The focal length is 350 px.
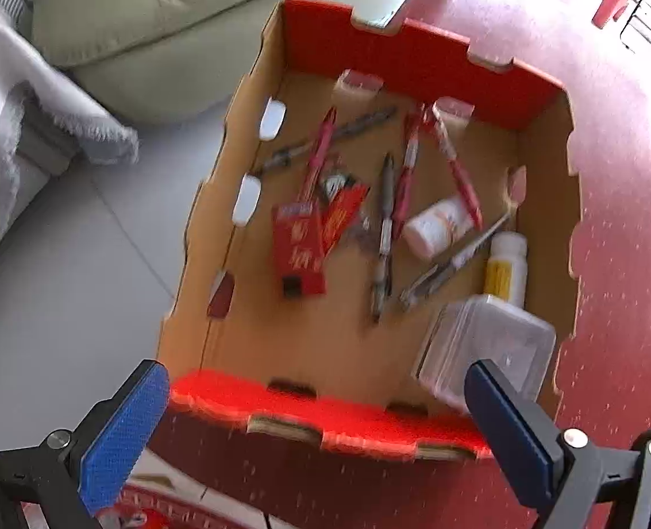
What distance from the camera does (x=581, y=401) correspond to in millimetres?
268

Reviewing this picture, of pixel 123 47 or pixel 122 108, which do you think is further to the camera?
pixel 122 108

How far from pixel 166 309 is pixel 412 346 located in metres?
0.696

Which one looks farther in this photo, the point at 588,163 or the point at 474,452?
the point at 588,163

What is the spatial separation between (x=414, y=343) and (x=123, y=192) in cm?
86.5

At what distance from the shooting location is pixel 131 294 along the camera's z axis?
0.790m

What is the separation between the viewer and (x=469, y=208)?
0.854 ft

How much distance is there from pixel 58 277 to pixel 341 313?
35.46 inches

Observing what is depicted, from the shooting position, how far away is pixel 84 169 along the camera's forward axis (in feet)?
2.704

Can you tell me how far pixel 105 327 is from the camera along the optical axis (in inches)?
30.34

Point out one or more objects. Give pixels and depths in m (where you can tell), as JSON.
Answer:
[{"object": "yellow-labelled bottle", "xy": [507, 266], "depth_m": 0.249}, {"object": "red packet", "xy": [297, 249], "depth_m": 0.247}, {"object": "open cardboard box", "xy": [416, 49], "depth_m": 0.236}, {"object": "clear plastic container", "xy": [486, 347]}]

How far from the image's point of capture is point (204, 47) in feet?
1.938

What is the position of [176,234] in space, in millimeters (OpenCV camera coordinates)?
(-370, -75, 823)

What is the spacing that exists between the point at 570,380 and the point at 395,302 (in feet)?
0.662

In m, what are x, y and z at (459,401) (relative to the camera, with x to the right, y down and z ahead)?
(0.084, 0.085, 0.199)

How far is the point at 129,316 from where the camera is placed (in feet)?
2.565

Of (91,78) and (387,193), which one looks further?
(91,78)

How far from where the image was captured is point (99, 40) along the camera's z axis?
0.429 meters
